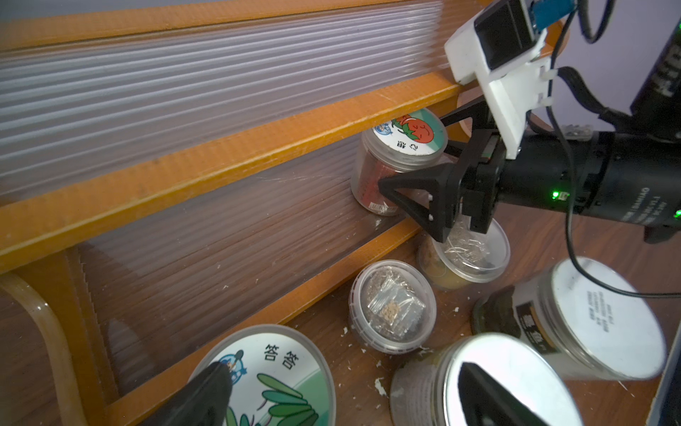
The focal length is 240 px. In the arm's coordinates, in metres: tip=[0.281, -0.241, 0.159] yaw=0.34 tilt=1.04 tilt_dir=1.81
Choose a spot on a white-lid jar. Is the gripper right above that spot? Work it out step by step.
White-lid jar: at (508, 375)
Going straight down, the gripper lands at: (324, 369)
Offset right in the picture ≈ 0.113 m
Offset up in the picture ≈ -0.003 m
Picture right, in the arm's axes = (cos(yaw), sin(yaw)) = (cos(0.34), sin(0.34)) = (0.943, 0.333)
Picture up, in the arm's axes = (-sin(yaw), cos(yaw)) = (-0.333, 0.943)
Move = offset right × picture right + offset up × picture up = 0.113 × (0.943, 0.333) + (-0.003) × (-0.333, 0.943) = (0.108, 0.035) m
New position = tip + move = (0.281, -0.241) + (0.108, 0.035) = (0.389, -0.206) m
Distance to move = √(0.108² + 0.035²) = 0.114 m
Lined up (within 0.02 m)? 0.114 ≥ 0.02, so no
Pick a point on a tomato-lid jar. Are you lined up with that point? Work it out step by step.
Tomato-lid jar: at (398, 159)
Going straight down, the gripper lands at: (324, 369)
Offset right in the picture ≈ 0.062 m
Offset up in the picture ≈ 0.160 m
Picture right, in the arm's axes = (cos(yaw), sin(yaw)) = (cos(0.34), sin(0.34)) = (0.943, 0.333)
Picture up, in the arm's axes = (-sin(yaw), cos(yaw)) = (-0.333, 0.943)
Move = offset right × picture right + offset up × picture up = 0.062 × (0.943, 0.333) + 0.160 × (-0.333, 0.943) = (0.005, 0.172) m
New position = tip + move = (0.281, -0.241) + (0.005, 0.172) = (0.286, -0.069) m
Distance to move = √(0.005² + 0.172²) = 0.172 m
Lined up (within 0.02 m)? 0.172 ≥ 0.02, so no
